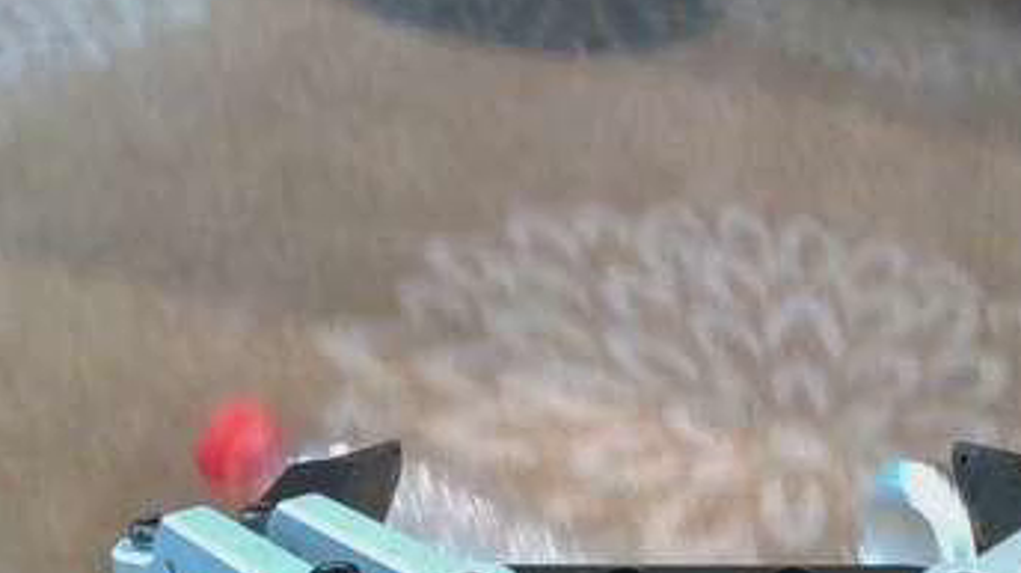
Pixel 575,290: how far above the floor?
0.0 centimeters
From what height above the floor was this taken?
34.9 centimeters
